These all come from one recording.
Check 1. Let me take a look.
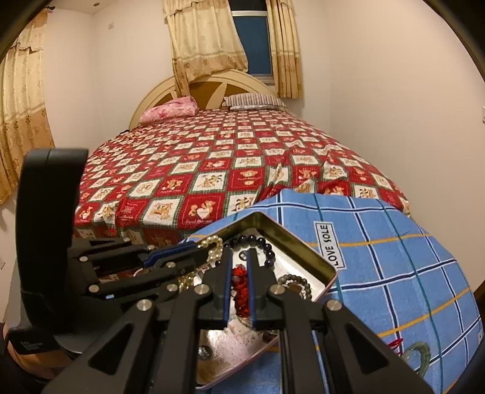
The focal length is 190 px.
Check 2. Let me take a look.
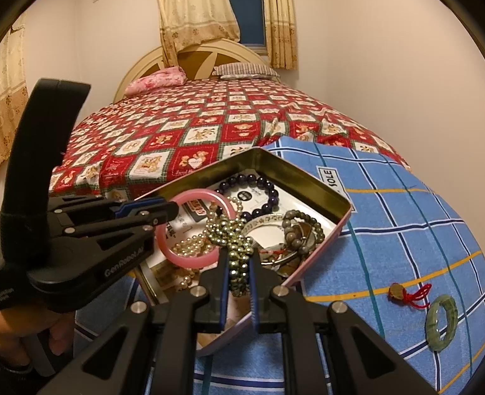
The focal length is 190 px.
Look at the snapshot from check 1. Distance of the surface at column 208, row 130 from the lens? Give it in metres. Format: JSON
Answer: {"answer_m": 1.01}
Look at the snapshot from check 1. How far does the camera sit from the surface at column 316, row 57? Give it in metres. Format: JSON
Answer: {"answer_m": 1.56}
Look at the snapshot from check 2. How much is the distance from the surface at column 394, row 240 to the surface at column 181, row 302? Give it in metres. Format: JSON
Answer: {"answer_m": 0.25}
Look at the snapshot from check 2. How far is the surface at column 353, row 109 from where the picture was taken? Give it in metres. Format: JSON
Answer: {"answer_m": 1.56}
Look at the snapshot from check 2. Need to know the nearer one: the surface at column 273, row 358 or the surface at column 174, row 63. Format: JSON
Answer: {"answer": "surface at column 273, row 358"}
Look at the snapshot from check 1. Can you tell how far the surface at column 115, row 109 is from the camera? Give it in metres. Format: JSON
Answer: {"answer_m": 1.81}
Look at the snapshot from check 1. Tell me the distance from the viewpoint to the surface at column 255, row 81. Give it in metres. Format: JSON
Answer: {"answer_m": 1.76}
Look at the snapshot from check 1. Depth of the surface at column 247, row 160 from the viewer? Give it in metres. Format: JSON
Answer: {"answer_m": 0.54}
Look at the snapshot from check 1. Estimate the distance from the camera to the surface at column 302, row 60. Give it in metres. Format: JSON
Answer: {"answer_m": 1.61}
